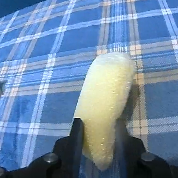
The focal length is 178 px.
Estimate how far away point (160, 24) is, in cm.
20.2
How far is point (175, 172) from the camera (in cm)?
6.9
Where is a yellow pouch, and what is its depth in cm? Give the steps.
Location: (108, 95)
Opposite edges: (88, 158), (115, 52)
Span in pixels = √((115 − 88)² + (158 − 52)²) = 109 px
Actual span ≈ 8.2 cm
Depth = focal length × actual span ÷ span in pixels = 178 × 8.2 ÷ 109 = 13.4 cm
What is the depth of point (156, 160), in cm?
7.5
